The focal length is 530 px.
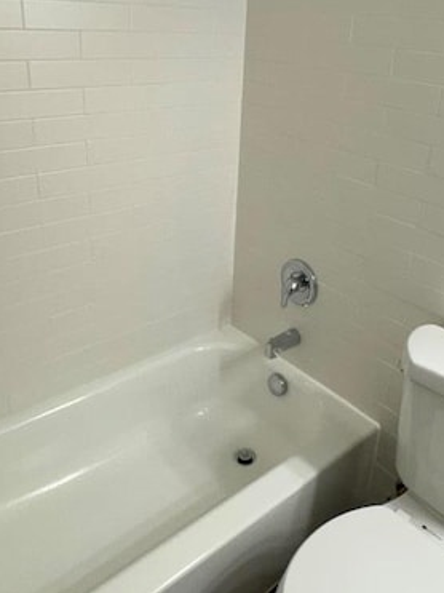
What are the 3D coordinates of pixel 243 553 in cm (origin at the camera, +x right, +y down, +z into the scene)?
(6, 59, 137)

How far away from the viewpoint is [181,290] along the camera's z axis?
1902 mm

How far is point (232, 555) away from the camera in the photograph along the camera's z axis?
4.40ft

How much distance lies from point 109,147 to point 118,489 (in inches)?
41.4

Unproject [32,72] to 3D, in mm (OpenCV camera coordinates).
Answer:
(-473, -569, 1297)

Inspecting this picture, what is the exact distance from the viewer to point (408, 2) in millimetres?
1160

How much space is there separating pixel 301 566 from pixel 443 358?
525 millimetres

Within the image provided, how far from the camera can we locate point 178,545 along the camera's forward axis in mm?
1283

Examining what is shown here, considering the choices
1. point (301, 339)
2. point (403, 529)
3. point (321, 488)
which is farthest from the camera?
point (301, 339)

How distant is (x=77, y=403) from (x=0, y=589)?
1.61ft

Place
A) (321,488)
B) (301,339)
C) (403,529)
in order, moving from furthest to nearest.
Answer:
(301,339)
(321,488)
(403,529)

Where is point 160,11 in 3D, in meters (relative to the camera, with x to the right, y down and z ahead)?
(-0.17, -0.81, 1.42)

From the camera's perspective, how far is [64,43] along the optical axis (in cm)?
131

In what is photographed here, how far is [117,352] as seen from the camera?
185 centimetres

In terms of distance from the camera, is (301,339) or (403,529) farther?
(301,339)

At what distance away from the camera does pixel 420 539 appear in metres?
1.23

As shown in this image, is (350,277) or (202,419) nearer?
(350,277)

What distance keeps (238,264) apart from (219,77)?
674 millimetres

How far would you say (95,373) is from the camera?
5.99 ft

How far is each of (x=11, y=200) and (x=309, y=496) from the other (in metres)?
1.10

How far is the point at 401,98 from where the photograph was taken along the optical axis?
124cm

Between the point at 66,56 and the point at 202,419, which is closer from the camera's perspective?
the point at 66,56

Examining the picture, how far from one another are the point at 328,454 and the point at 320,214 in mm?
668
